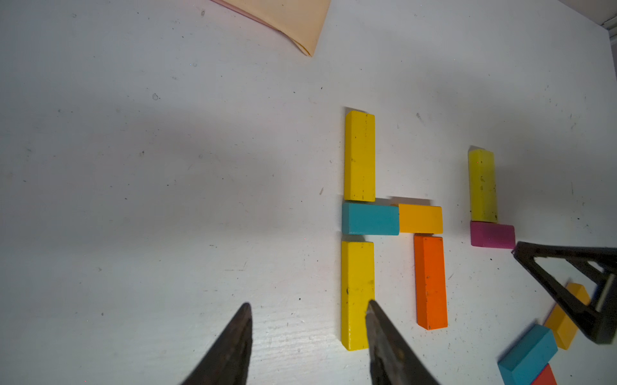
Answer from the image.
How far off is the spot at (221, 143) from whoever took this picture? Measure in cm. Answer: Depth: 19.9 cm.
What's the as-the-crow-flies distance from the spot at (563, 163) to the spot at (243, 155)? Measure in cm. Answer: Somewhere around 52.2 cm.
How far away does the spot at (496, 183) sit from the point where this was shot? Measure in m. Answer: About 0.308 m.
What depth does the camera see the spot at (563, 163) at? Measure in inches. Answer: 14.4 in, roughly.
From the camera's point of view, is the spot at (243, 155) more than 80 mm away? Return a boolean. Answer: true
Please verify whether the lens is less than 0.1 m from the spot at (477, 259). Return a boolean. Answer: false
